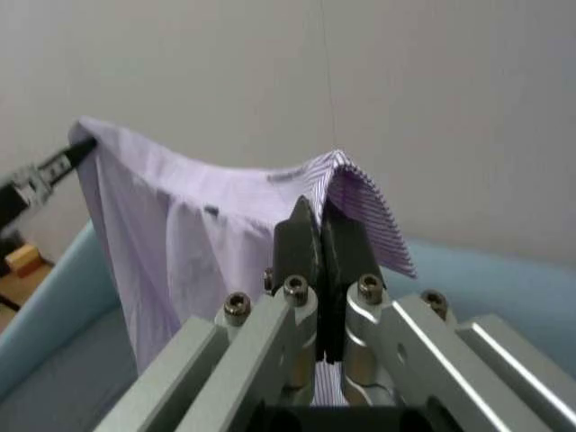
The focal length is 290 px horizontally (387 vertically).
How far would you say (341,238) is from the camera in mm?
119

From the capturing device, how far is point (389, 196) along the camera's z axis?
2.200ft

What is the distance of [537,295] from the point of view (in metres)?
0.556
